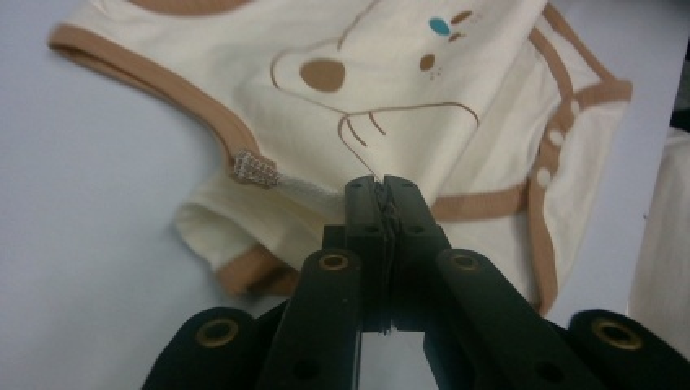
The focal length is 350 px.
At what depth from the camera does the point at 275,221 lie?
0.417 feet

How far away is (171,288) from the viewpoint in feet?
0.42

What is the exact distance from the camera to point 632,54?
0.23 m

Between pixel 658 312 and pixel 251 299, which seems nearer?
pixel 251 299

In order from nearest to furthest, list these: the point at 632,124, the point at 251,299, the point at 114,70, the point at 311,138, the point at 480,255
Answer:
the point at 480,255 < the point at 251,299 < the point at 311,138 < the point at 114,70 < the point at 632,124

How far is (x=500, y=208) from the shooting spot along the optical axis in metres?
0.16

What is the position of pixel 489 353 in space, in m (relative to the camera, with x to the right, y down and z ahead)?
(0.021, 0.023, 0.051)

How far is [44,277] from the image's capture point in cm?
12.4

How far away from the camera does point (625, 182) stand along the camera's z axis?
0.18 m

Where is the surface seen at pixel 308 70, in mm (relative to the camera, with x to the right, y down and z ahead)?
(-18, -63, 177)

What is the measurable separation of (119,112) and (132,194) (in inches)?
1.65

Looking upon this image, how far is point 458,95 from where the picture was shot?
0.16 metres

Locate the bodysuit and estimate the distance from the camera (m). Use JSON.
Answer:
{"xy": [391, 73], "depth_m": 0.182}

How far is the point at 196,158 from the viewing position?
5.99 inches

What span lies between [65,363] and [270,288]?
0.07 m

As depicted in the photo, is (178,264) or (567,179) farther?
(567,179)

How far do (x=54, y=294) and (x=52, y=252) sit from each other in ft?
0.05

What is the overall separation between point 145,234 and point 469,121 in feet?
0.46
